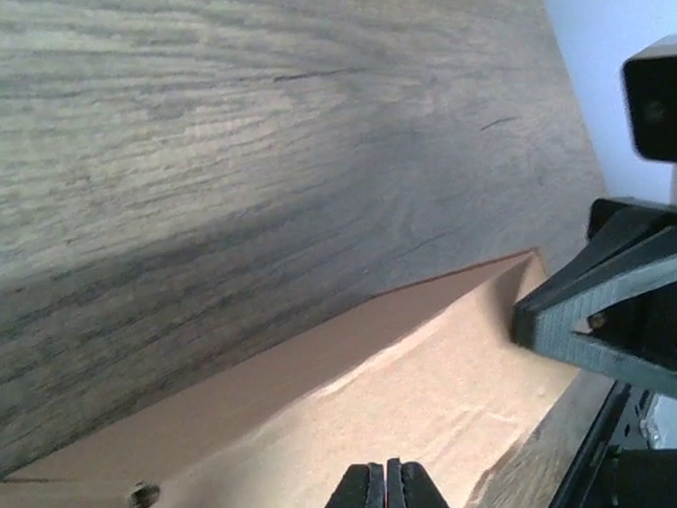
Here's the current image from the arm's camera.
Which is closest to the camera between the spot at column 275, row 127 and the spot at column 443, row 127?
spot at column 275, row 127
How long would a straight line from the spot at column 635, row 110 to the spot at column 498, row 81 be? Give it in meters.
0.253
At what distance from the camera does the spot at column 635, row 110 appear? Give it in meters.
0.210
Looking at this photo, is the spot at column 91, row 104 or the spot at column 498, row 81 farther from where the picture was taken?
spot at column 498, row 81
